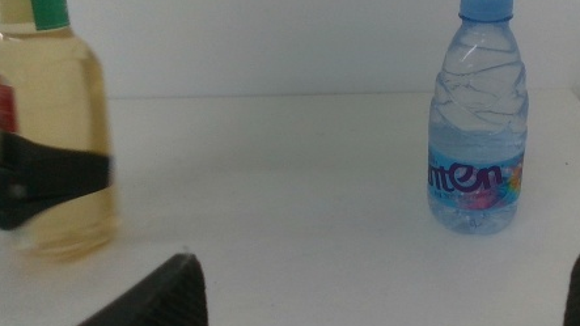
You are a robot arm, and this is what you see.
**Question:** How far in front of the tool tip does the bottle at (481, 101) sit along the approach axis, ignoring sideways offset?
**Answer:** 250 millimeters or so.

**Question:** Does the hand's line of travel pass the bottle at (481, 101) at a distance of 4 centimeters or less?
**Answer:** Nope.

